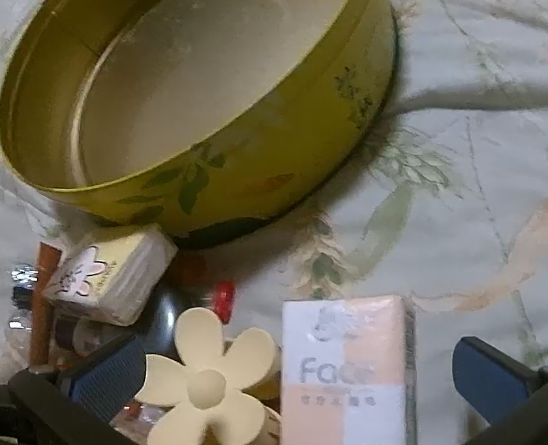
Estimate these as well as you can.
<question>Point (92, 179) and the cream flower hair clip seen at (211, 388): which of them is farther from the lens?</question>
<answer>point (92, 179)</answer>
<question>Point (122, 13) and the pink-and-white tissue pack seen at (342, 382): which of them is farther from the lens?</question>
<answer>point (122, 13)</answer>
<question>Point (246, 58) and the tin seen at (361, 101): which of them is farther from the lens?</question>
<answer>point (246, 58)</answer>
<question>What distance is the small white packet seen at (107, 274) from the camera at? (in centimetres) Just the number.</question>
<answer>22.2</answer>
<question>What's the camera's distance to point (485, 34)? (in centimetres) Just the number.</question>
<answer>25.2</answer>
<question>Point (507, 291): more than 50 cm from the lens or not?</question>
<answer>Nope</answer>
